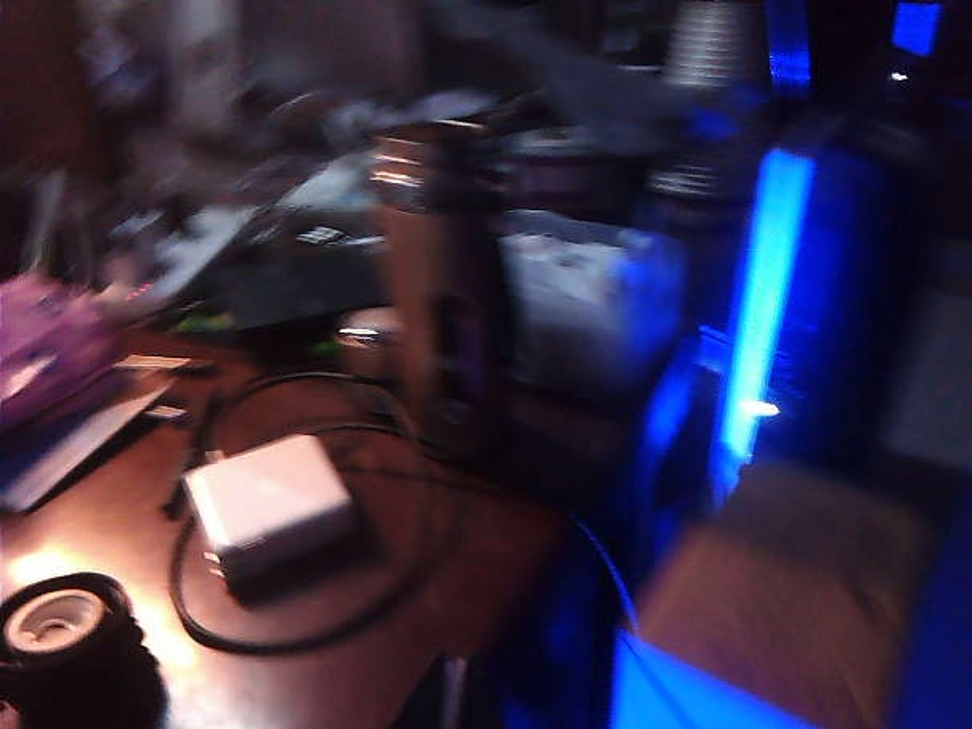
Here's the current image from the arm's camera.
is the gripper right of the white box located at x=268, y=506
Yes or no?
yes
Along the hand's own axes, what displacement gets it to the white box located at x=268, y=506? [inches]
5.7 left / 8.0 down / 10.4 forward
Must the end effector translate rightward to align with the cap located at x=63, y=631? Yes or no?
no
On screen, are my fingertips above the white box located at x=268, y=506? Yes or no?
no
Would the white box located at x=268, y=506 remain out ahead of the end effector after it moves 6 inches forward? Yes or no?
yes
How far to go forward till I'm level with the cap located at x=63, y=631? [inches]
6.6
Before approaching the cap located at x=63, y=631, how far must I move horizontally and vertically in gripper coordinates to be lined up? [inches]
8.3 left / 7.8 down
